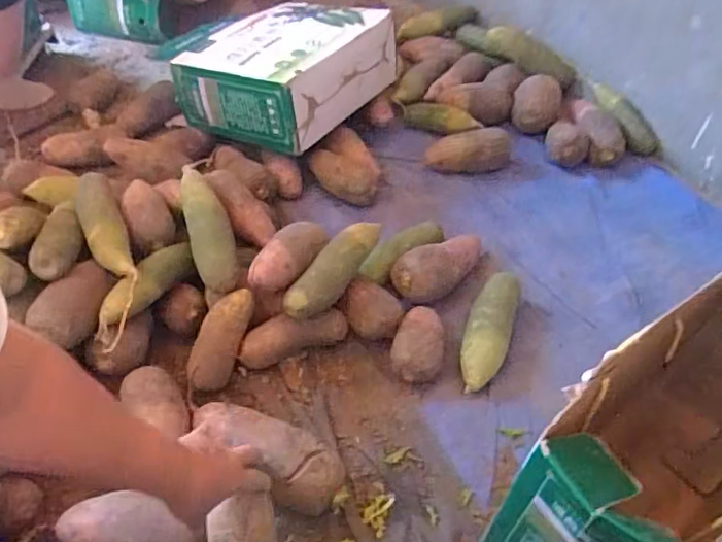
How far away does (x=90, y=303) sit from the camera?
0.716 meters

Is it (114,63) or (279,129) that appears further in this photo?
(114,63)

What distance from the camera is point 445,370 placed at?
0.801 metres

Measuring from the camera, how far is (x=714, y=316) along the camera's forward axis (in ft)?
2.339

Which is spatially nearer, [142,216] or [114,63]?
[142,216]

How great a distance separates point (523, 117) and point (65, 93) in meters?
0.887

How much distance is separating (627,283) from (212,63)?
765 millimetres

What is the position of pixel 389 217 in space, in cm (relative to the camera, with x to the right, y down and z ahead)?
(5.0, -9.3, 103.4)

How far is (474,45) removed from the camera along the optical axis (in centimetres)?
124.8

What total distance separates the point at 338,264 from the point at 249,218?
161mm

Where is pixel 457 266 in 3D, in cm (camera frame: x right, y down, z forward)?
(14.1, -0.7, 86.9)

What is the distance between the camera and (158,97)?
1.110m

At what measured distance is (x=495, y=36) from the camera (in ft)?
3.902

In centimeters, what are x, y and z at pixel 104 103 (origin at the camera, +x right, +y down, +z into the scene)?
(-51.3, -33.5, 115.0)

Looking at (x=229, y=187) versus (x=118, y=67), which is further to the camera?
(x=118, y=67)

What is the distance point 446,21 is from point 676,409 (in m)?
0.955

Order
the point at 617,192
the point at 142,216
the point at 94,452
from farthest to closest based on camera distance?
the point at 617,192, the point at 142,216, the point at 94,452

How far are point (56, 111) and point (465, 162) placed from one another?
801 millimetres

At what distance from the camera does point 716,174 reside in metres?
1.033

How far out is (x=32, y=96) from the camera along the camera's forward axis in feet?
3.637

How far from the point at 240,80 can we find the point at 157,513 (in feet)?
2.096

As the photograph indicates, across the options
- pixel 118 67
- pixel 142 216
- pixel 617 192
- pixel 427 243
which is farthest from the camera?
pixel 118 67

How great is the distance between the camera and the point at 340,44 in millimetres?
974
